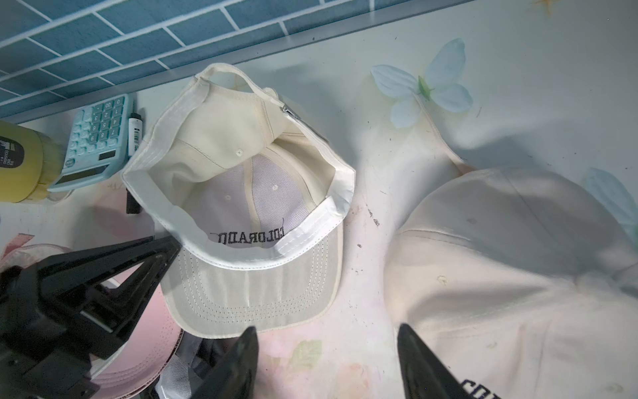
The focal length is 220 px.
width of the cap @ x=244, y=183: 24.6 cm
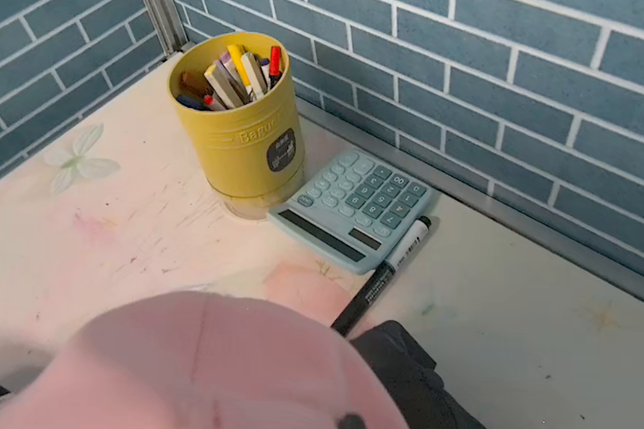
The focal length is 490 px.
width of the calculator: 11.7 cm
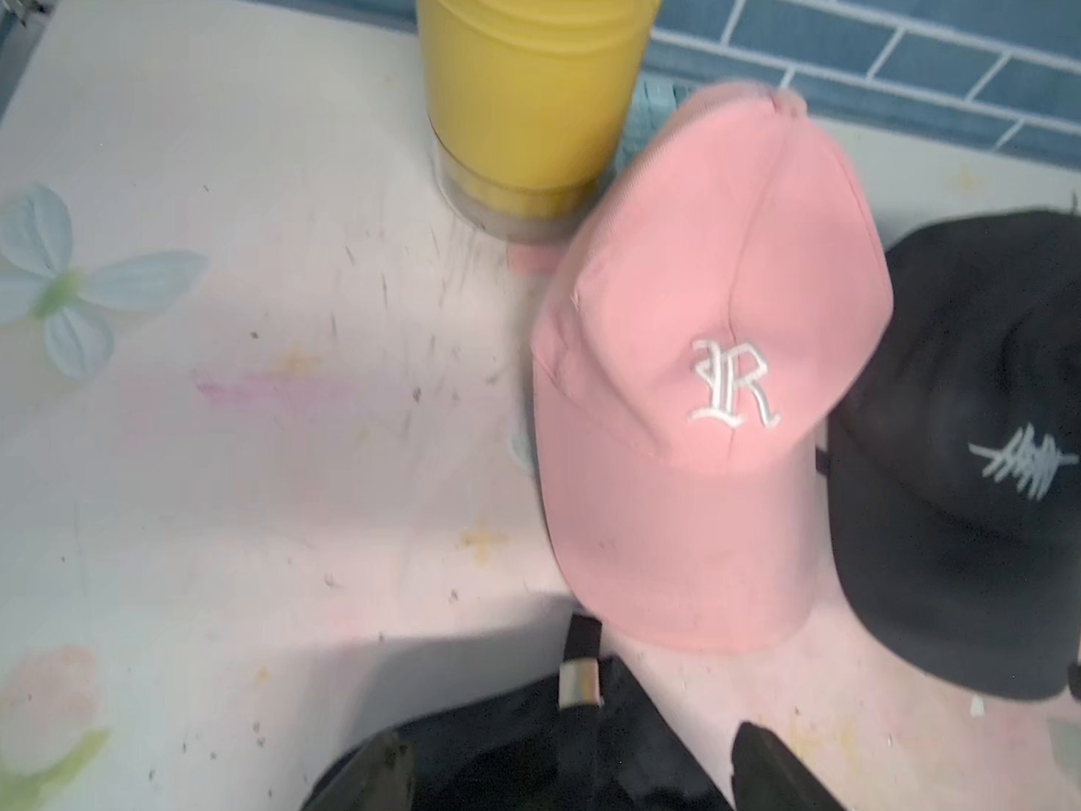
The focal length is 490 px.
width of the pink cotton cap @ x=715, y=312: 15.1 cm
